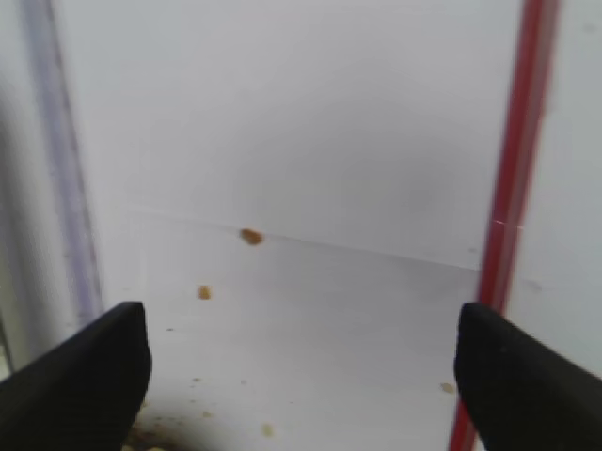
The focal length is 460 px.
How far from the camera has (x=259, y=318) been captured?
0.639ft

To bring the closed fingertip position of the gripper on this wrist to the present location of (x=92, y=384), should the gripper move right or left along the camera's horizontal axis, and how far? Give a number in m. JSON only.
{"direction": "left", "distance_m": 0.041}

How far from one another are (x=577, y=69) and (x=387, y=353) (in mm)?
126

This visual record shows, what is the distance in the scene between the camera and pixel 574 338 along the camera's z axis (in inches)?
7.12

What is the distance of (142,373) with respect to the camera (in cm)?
11.4

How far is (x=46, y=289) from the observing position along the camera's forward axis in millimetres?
201

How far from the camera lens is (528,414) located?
0.09 metres

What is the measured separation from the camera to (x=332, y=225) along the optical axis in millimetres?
176

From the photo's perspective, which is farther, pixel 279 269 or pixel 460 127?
pixel 279 269

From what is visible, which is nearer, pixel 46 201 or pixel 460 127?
pixel 460 127

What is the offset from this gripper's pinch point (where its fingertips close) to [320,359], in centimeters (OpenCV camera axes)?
(0.7, 3.1, 7.9)

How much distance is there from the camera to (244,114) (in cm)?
16.5

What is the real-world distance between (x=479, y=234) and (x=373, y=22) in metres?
0.08

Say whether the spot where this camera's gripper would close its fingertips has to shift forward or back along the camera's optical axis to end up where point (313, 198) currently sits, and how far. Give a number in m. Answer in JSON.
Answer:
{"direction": "forward", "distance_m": 0.054}

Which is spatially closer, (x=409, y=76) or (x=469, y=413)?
(x=469, y=413)

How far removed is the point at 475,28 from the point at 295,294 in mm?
117

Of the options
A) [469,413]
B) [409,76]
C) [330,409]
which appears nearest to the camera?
[469,413]

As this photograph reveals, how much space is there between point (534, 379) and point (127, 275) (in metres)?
0.16

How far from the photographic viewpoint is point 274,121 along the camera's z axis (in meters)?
0.16

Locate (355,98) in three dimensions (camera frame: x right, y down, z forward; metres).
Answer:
(0.018, -0.039, 0.158)

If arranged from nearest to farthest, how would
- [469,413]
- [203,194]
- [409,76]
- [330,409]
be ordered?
1. [469,413]
2. [409,76]
3. [203,194]
4. [330,409]

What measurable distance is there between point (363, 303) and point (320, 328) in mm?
22

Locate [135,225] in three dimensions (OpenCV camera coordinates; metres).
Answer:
(-0.068, 0.006, 0.186)

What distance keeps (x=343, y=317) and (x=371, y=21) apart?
4.45 inches

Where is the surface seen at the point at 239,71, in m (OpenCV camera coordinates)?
(-0.022, -0.048, 0.159)

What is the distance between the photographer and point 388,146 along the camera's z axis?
0.16m

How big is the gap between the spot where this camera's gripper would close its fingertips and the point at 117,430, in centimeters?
4.7
